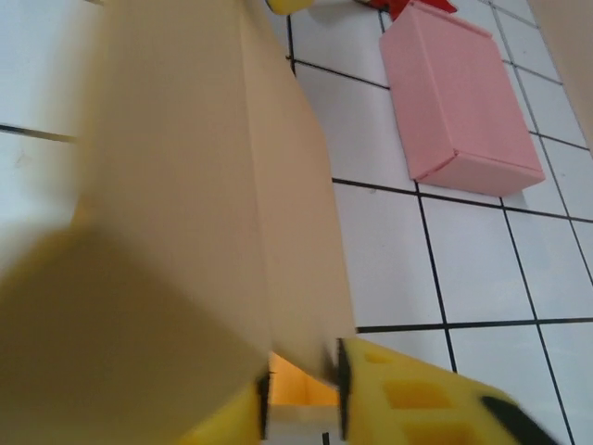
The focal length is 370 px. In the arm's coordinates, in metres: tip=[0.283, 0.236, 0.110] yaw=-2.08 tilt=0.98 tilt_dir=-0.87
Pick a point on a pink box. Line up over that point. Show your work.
Pink box: pixel (466, 139)
Where the gripper would land: (207, 376)
Offset right in the image ≈ 0.161 m
Offset up in the image ≈ 0.157 m
Image right, in the arm's axes = (cos(yaw), sin(yaw)) = (cos(-2.08), sin(-2.08)) = (-0.487, -0.873)
Image up, in the arm's axes = (-sin(yaw), cos(yaw)) = (0.873, -0.487)
Move = offset right × image right + offset up × image up = 0.161 × (-0.487, -0.873) + 0.157 × (0.873, -0.487) = (0.059, -0.217) m
New position = tip + move = (0.283, 0.236) + (0.059, -0.217) = (0.342, 0.019) m
Length of the move = √(0.059² + (-0.217)²) = 0.225 m
Lined up before the move (within 0.02 m)? 0.225 ≥ 0.02, so no
